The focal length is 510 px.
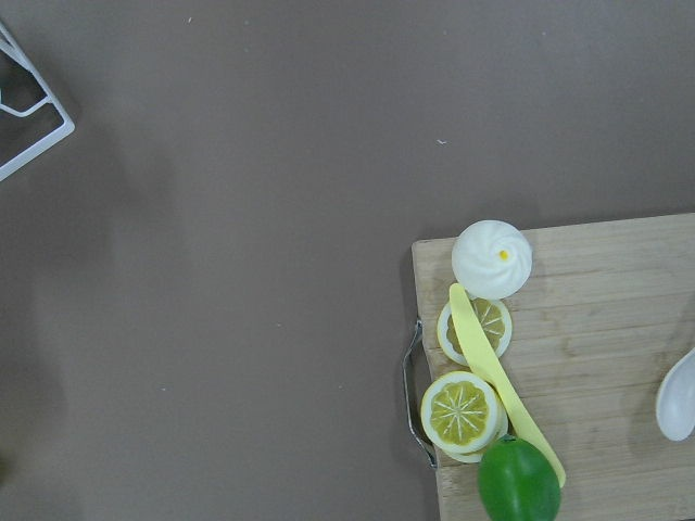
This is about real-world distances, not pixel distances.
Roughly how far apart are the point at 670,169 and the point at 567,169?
0.09 metres

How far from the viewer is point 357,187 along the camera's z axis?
413 millimetres

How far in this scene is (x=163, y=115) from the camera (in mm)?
410

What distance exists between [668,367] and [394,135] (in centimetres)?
28.6

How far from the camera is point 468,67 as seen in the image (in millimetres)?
426

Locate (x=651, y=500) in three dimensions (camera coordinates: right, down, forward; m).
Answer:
(0.235, 0.184, 0.389)

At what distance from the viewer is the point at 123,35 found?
41.4cm

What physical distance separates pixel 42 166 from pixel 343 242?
0.25m

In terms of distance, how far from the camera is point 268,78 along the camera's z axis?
16.39 inches

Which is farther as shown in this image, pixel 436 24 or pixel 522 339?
pixel 436 24

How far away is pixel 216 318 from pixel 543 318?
0.843 feet

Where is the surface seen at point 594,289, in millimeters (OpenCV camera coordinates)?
(195, 20, 400)

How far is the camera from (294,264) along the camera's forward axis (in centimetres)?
40.5

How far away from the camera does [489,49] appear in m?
0.43

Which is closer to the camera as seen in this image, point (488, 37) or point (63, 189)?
point (63, 189)

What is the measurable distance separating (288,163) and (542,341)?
0.809 ft

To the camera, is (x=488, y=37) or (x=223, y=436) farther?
(x=488, y=37)

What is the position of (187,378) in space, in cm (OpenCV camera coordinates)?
(-12.5, 9.0, 39.4)

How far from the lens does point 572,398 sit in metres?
0.39

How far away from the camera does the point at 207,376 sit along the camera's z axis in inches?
15.55

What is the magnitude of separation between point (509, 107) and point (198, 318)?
309 mm
